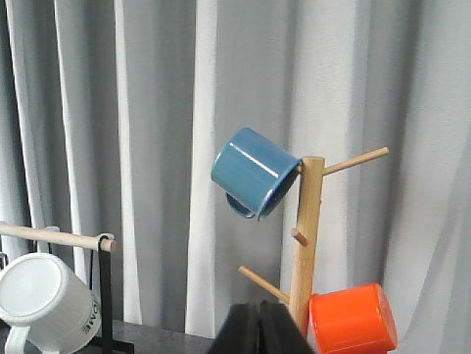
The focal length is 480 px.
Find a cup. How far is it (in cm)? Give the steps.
Position in the image: (254, 170)
Edges: (219, 155), (283, 195)
Size in the image = √((283 - 219)² + (195 - 155)²) = 75 px
Real size ≈ 7.6 cm
Distance = focal length × real size / size in the image = 480 × 7.6 / 75 = 48.6 cm
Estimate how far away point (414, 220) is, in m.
0.57
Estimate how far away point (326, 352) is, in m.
0.48
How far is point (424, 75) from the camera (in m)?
0.54
